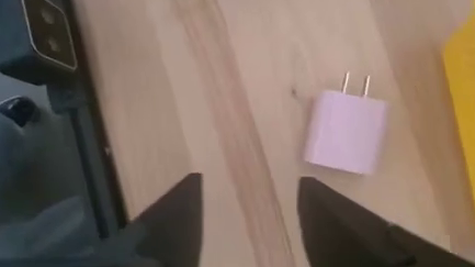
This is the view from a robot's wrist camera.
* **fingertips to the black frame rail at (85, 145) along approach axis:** 12 centimetres
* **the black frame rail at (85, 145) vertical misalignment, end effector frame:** 3 centimetres down
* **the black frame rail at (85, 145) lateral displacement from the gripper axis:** 10 centimetres left
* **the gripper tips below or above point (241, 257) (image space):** above
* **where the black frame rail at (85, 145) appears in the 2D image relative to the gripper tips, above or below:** above
